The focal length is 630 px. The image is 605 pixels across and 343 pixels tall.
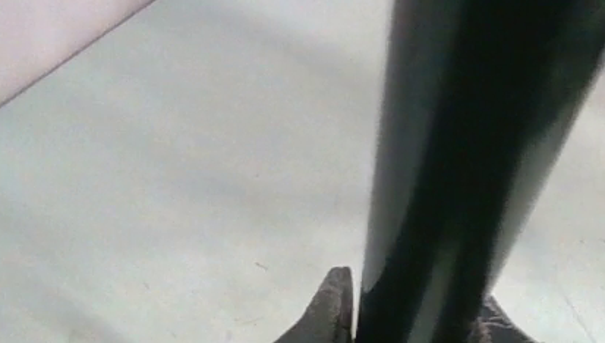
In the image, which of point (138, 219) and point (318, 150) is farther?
point (318, 150)

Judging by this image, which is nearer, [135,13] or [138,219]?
[138,219]

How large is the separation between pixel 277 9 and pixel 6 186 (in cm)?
25.6

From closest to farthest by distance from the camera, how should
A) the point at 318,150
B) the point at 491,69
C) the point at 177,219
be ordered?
1. the point at 491,69
2. the point at 177,219
3. the point at 318,150

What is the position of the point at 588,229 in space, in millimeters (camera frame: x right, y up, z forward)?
(209, -42, 432)

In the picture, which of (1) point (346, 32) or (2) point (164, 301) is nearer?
(2) point (164, 301)

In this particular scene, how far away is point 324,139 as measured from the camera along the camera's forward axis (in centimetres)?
48.6

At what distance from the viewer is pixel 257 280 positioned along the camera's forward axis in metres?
0.417

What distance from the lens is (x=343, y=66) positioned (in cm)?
53.1

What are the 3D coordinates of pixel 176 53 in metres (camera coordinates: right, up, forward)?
(-0.097, 0.094, 0.538)

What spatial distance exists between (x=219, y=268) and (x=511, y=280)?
0.195 meters

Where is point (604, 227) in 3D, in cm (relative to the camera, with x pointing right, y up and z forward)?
(22.2, -4.1, 43.2)

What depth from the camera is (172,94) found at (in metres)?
0.513

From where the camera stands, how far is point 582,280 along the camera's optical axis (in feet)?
1.336

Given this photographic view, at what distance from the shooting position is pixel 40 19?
0.501 m

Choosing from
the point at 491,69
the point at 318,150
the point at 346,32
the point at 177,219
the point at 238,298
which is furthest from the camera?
the point at 346,32

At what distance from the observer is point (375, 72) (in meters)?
0.528

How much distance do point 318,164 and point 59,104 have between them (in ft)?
0.641

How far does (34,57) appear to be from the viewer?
51.1cm

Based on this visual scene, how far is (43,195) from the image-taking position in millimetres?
459

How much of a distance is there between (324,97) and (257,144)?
70mm

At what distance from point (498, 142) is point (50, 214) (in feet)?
1.415

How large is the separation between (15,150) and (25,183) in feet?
0.101
